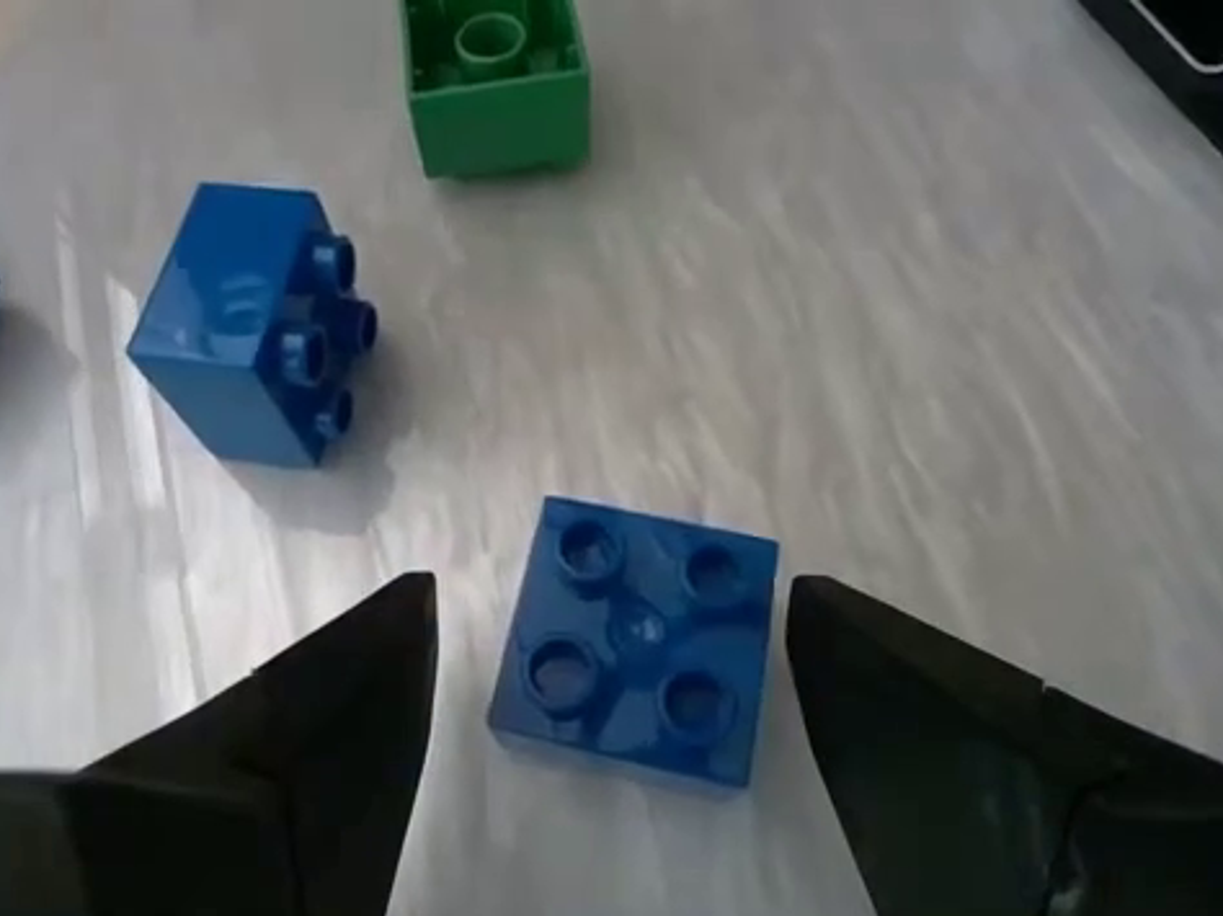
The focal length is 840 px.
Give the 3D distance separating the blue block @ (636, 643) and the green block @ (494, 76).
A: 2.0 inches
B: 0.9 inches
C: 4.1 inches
C
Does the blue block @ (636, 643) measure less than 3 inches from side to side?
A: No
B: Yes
B
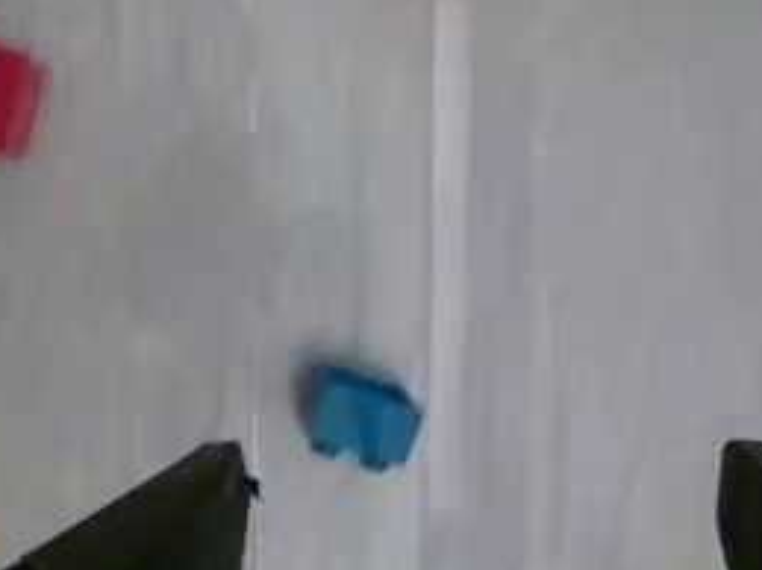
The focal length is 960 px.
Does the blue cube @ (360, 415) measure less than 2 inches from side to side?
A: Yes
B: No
A
